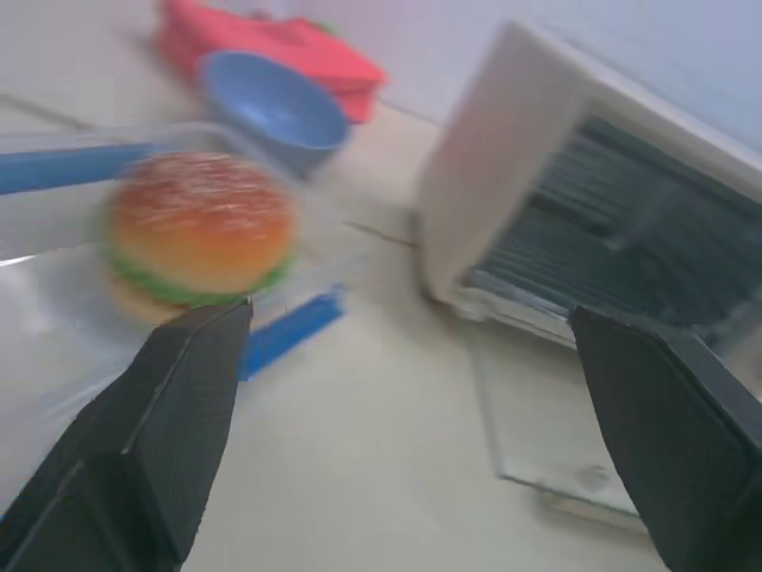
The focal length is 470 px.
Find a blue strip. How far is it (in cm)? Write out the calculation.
Location: (274, 340)
Edges: (281, 317), (299, 344)
Size in pixels = sqrt((299 - 281)^2 + (344 - 317)^2) = 32 px
True size: about 1.7 cm
Distance = focal length * true size / size in pixels = 470 * 1.7 / 32 = 25.0 cm
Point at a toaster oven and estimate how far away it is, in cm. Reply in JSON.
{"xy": [573, 227], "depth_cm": 47.4}
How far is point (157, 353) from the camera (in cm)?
7.0
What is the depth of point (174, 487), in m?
0.065
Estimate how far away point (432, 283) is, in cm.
34.4
